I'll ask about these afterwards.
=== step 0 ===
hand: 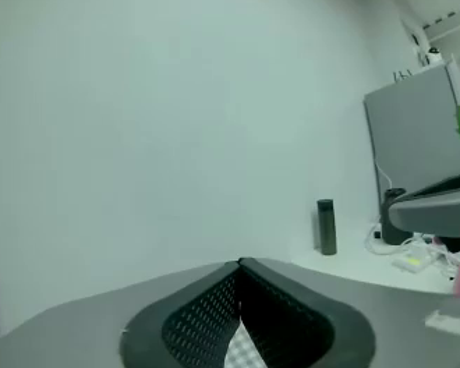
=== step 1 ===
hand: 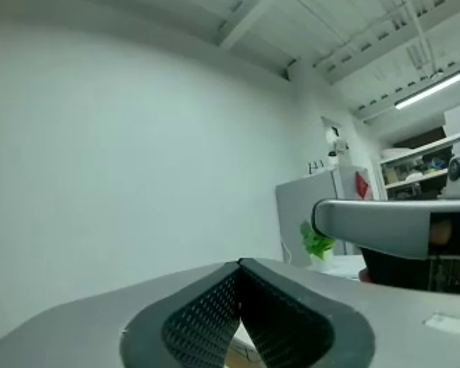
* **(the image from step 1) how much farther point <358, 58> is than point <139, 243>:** 89.9 cm
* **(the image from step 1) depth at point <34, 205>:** 73.2 cm
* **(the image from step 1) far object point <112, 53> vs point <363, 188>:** point <363, 188>
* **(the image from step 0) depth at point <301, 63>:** 86.8 cm
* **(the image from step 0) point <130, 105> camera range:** 58.5 cm
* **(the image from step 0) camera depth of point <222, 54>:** 70.8 cm
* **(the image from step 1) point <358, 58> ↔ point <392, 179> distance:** 208.1 cm
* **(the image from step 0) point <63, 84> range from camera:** 49.6 cm
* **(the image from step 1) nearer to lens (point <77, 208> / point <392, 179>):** point <77, 208>
